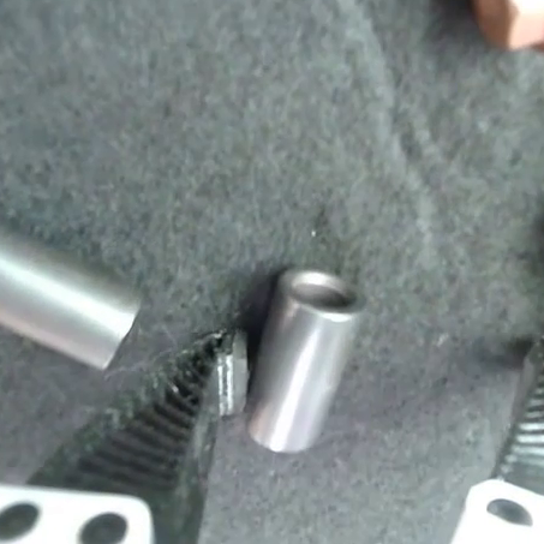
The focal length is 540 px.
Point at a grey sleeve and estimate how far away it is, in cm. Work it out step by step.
Location: (302, 357)
Opposite edges: (273, 451), (327, 273)
Size in pixels = √((327 − 273)² + (451 − 273)²) = 186 px
Actual size ≈ 4.2 cm
Depth = focal length × actual size ÷ size in pixels = 540 × 4.2 ÷ 186 = 12.2 cm
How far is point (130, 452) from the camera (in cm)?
8.8
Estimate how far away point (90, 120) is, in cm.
11.1
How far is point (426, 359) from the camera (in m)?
0.135
